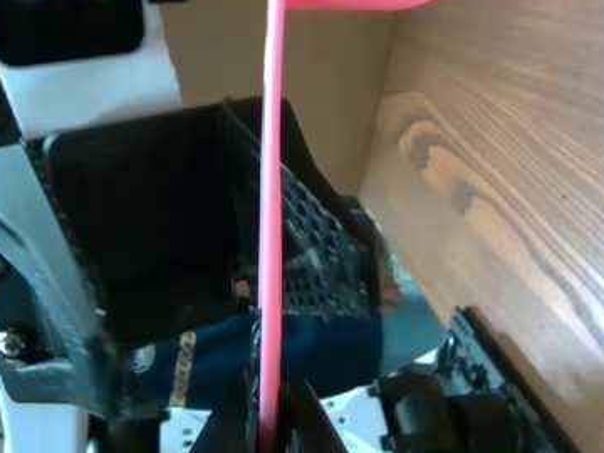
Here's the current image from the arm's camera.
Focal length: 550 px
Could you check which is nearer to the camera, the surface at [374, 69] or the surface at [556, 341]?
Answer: surface at [556, 341]
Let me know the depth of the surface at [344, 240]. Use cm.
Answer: 11.6
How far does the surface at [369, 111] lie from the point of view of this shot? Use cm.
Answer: 94.4
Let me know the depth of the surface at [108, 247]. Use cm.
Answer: 15.9
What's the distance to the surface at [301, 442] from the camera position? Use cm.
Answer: 6.9
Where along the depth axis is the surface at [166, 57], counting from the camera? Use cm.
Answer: 16.3
